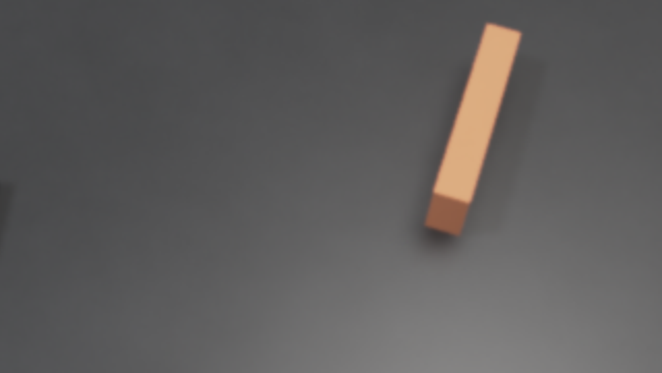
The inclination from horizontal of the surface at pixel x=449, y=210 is 90 deg.
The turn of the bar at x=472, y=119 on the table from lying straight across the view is 73 deg.
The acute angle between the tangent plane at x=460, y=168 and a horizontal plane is 0 deg.
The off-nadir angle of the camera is 34 deg.
